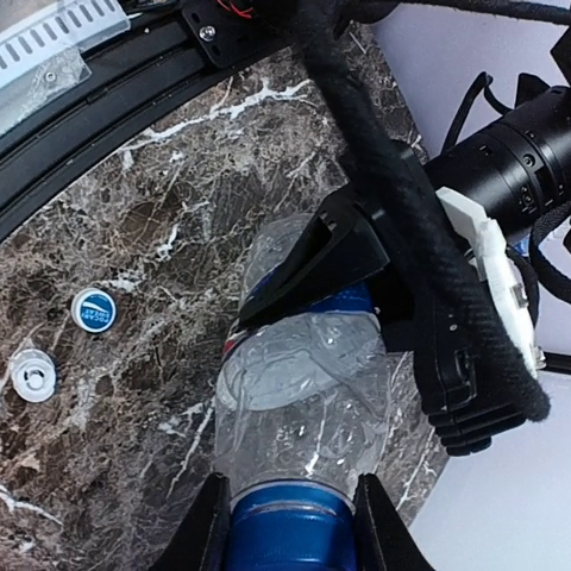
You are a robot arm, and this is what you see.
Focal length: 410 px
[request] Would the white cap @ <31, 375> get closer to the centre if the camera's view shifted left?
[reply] yes
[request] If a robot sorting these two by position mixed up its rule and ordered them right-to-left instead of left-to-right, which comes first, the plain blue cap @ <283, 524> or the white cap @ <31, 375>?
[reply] the plain blue cap
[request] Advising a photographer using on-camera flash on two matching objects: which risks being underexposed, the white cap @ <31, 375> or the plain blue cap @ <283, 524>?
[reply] the white cap
